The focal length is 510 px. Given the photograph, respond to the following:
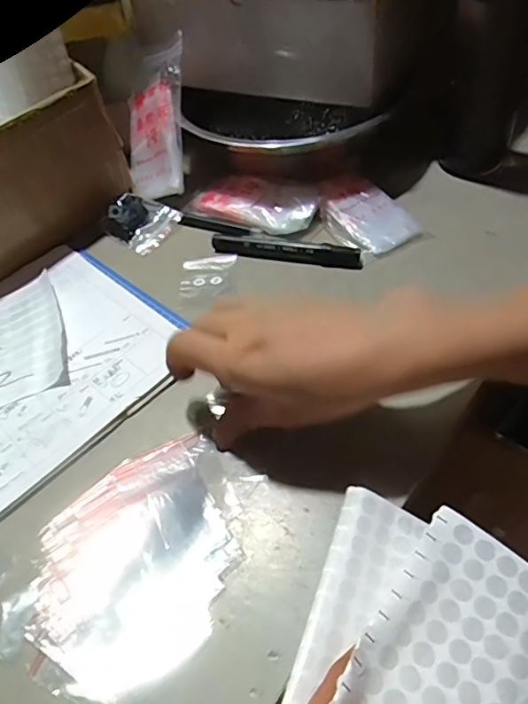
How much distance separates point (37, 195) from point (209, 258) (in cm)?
17.2

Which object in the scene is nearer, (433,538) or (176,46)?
(433,538)

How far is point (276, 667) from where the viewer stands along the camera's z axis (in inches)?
10.03

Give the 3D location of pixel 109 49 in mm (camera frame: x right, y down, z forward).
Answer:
(-185, -361, 611)

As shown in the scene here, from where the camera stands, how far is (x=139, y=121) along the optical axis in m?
0.536

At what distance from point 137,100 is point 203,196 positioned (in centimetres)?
13.3

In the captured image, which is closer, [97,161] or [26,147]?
[26,147]

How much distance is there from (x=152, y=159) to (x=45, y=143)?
105mm

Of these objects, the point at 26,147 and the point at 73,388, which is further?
the point at 26,147

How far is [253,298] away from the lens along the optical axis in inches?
12.00

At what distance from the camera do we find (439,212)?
1.521 ft

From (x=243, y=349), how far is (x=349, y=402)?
67 millimetres

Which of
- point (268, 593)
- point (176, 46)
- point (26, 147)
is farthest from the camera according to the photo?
point (176, 46)

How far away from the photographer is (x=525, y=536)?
39.2cm

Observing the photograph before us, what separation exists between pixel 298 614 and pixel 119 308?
0.926 ft

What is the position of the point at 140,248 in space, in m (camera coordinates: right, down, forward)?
(-0.119, -0.100, 0.493)

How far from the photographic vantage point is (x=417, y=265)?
44.0cm

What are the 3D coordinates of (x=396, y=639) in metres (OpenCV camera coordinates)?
(0.061, 0.133, 0.237)

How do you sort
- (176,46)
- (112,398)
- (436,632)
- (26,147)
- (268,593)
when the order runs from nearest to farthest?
(436,632) → (268,593) → (112,398) → (26,147) → (176,46)

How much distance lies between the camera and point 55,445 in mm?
351

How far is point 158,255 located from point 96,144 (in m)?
0.129

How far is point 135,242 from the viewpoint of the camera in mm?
502

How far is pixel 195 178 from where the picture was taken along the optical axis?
567mm
